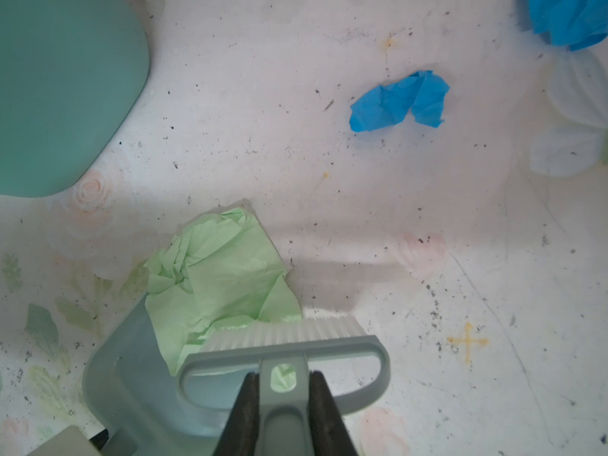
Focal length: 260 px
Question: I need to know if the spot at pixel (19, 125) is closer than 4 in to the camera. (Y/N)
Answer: N

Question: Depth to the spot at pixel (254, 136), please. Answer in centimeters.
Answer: 20.8 cm

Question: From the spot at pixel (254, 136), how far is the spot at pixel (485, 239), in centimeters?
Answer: 18.4 cm

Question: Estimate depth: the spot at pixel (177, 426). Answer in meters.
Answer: 0.196 m

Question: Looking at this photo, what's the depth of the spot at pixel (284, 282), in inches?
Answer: 7.6 in

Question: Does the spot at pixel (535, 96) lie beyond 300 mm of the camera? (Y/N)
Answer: N

